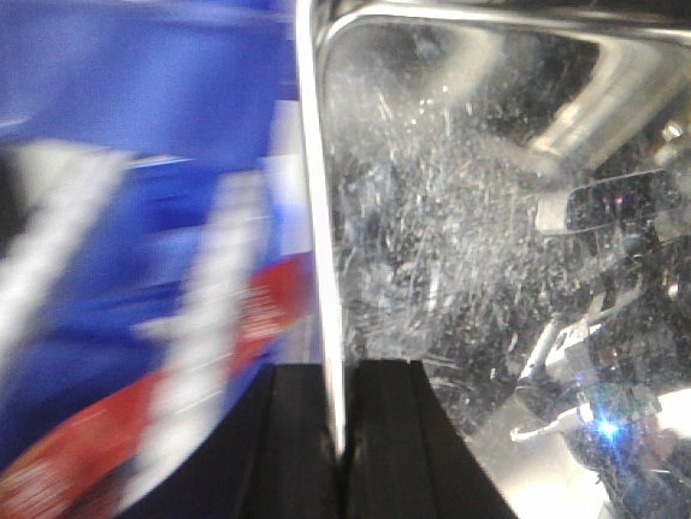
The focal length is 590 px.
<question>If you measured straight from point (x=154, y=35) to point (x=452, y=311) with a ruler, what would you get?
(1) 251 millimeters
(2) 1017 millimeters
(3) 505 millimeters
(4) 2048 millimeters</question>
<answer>3</answer>
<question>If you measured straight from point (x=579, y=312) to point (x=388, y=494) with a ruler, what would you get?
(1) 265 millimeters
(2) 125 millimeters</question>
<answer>2</answer>
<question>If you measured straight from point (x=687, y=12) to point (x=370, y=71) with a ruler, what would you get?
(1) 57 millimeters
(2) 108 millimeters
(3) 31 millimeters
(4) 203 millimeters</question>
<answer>2</answer>
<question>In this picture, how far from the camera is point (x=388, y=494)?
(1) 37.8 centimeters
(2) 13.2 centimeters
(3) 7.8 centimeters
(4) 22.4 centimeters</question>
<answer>3</answer>
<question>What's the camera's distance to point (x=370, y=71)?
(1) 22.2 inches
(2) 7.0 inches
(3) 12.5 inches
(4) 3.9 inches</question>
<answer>2</answer>
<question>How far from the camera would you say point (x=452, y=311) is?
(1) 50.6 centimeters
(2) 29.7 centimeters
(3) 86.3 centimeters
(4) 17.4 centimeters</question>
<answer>4</answer>
